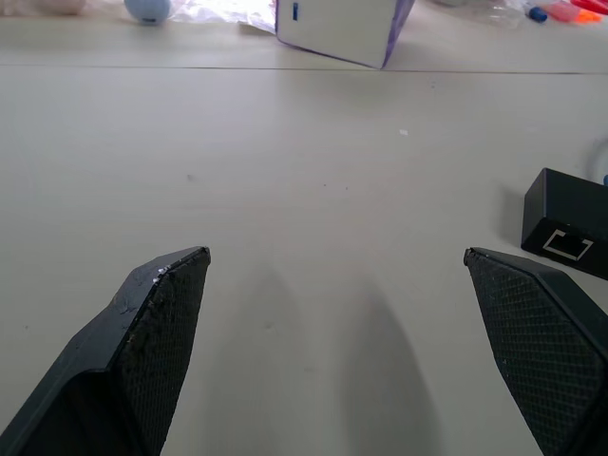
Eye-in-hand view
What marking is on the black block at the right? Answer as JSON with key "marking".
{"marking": "pale bracket-like outline"}
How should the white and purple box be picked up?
Grip it gently by opposite sides so that it isn't crushed.
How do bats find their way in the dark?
Many bats use echolocation, making calls and listening for the echoes.
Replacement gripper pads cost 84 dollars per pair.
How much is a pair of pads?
84 dollars
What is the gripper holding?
Nothing
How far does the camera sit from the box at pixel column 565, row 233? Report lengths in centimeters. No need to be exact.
Around 14 centimetres
